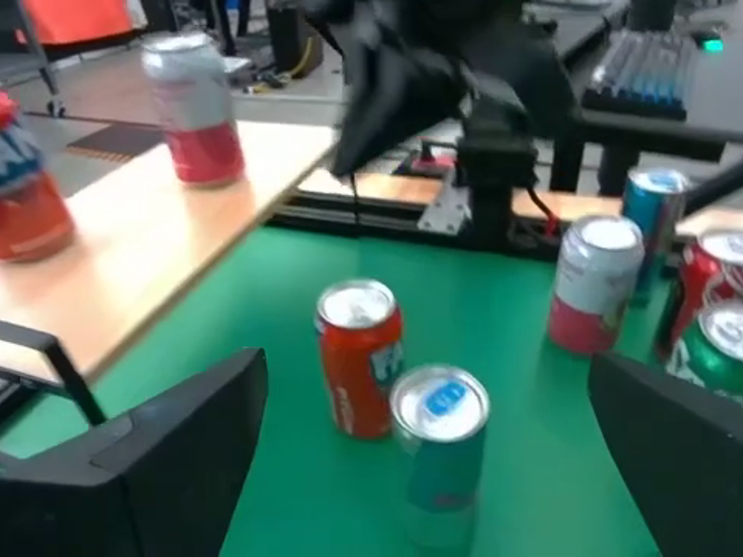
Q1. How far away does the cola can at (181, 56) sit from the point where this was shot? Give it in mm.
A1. 416 mm.

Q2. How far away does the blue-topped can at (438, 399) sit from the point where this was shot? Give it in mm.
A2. 275 mm.

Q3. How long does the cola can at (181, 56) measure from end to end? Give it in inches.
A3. 5.1 in.

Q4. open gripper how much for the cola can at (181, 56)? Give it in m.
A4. 0.063 m.

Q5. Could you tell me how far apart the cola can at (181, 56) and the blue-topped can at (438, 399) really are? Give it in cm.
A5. 35.2 cm.

